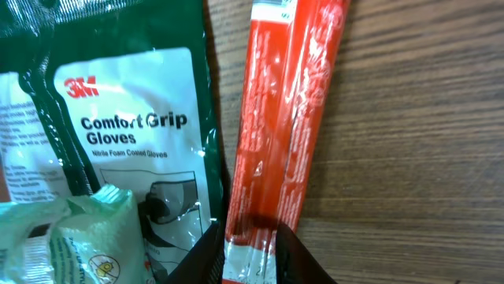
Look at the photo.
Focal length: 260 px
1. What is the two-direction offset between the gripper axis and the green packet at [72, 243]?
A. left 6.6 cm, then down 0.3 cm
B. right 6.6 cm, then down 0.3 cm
A
